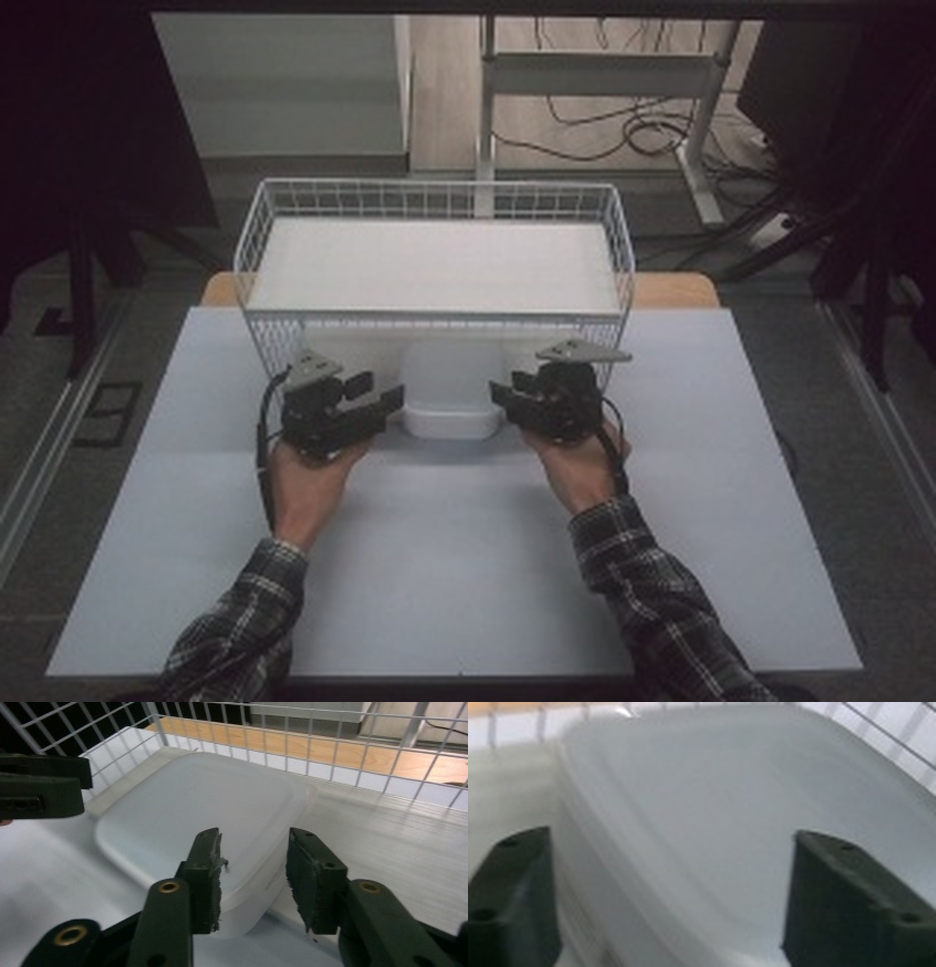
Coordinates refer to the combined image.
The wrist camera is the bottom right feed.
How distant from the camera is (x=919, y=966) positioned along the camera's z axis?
2.80 inches

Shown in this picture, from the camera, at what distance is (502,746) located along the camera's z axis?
273 mm

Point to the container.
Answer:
(759, 873)

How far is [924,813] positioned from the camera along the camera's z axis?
208 mm

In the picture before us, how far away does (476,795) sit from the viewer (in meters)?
0.238

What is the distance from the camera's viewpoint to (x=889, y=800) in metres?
0.208
